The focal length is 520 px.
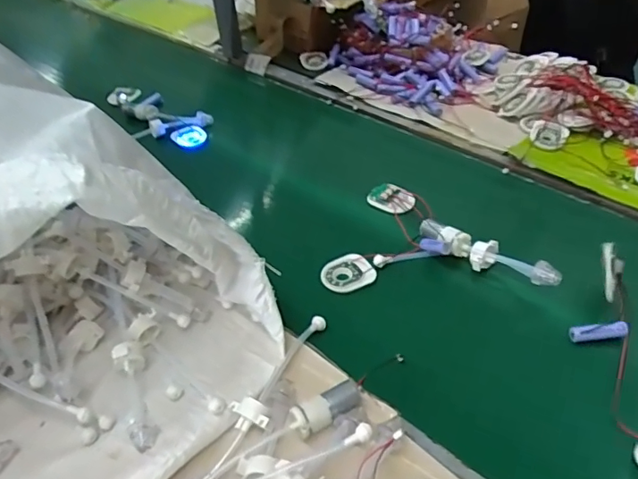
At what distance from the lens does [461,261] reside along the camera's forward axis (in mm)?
607

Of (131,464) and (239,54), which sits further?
(239,54)

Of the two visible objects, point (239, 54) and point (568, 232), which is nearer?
point (568, 232)

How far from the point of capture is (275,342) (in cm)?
48.6

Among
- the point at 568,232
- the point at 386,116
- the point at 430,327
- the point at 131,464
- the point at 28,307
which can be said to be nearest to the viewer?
the point at 131,464

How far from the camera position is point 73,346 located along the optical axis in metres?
0.519

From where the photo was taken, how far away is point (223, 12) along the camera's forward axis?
1.004m

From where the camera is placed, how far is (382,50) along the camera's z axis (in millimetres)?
941

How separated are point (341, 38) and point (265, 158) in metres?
0.320

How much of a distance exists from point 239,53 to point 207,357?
2.412 ft

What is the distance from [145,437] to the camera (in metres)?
0.439

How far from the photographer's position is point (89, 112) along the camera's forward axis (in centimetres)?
46.7

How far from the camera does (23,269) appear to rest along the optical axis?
1.603 feet

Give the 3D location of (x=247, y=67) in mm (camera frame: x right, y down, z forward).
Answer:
(-143, -343, 1046)

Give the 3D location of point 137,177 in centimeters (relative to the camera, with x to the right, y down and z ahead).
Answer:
(-14.5, -5.0, 41.8)

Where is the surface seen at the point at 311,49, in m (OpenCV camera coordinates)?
(-0.015, -0.374, 1.034)

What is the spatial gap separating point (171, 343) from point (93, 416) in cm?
10.2

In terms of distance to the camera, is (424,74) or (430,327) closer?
(430,327)

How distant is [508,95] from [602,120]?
0.145 metres

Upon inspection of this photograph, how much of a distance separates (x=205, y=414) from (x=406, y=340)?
251 mm

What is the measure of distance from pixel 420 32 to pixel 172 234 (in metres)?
0.709

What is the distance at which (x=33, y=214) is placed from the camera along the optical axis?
335 mm

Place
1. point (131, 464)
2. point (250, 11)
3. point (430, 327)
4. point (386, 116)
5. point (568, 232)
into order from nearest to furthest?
point (131, 464) < point (430, 327) < point (568, 232) < point (386, 116) < point (250, 11)
